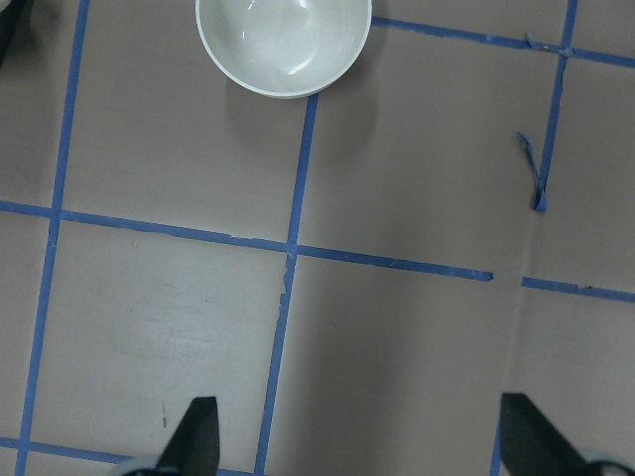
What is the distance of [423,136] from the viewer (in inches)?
18.35

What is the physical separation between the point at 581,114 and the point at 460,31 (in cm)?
15.0

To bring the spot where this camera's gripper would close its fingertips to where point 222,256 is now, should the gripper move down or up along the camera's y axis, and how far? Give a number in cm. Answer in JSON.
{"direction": "up", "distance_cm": 4.1}

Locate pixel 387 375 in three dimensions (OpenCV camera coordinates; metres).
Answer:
(0.069, 0.139, 0.472)

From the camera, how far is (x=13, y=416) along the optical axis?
46.6 centimetres

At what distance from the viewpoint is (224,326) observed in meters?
0.468

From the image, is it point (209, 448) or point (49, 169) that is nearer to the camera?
point (209, 448)

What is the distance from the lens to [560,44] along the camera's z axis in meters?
0.466

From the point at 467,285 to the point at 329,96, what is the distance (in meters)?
0.237

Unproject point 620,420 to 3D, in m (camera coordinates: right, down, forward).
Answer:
(0.313, 0.189, 0.477)

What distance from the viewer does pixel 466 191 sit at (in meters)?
0.468

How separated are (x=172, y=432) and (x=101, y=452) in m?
0.075

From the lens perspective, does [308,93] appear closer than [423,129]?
Yes

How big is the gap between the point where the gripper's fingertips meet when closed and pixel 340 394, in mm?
328

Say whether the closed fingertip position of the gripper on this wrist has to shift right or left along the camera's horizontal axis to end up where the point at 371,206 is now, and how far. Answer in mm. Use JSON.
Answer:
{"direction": "right", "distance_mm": 40}

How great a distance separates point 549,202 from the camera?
0.469 meters

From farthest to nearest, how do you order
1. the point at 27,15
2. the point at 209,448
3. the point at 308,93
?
1. the point at 27,15
2. the point at 308,93
3. the point at 209,448

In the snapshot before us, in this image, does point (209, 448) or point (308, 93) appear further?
point (308, 93)

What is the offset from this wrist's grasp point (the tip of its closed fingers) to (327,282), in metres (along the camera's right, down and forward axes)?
(-0.005, -0.014, 0.308)

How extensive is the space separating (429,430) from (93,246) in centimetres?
39.0

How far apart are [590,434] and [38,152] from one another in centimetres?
63.5

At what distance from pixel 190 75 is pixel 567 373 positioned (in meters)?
0.490

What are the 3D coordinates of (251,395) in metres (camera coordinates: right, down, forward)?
(-0.070, 0.159, 0.471)

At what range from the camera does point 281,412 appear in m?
0.471

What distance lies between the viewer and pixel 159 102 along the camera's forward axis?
0.461 meters

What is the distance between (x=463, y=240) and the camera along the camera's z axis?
46.9 cm

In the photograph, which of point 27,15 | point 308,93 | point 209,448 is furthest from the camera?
point 27,15
